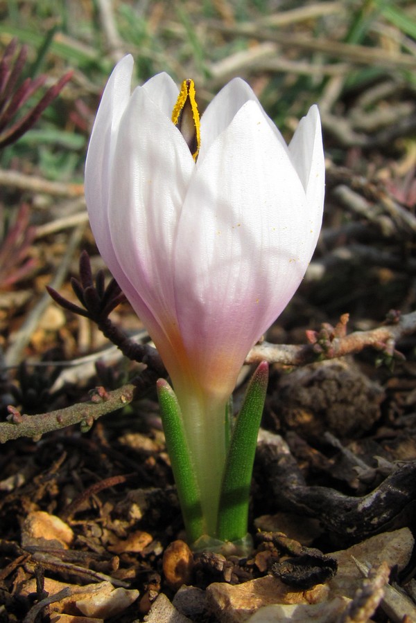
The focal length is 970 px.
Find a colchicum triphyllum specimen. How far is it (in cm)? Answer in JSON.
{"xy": [203, 259], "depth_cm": 9.6}
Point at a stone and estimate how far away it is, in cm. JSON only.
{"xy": [107, 601], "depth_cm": 10.4}
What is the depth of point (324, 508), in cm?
11.1
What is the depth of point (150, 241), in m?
0.098
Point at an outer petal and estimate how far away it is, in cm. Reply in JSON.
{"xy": [238, 246], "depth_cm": 9.6}
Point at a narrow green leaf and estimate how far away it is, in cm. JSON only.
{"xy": [241, 459], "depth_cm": 10.4}
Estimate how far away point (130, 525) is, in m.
0.118
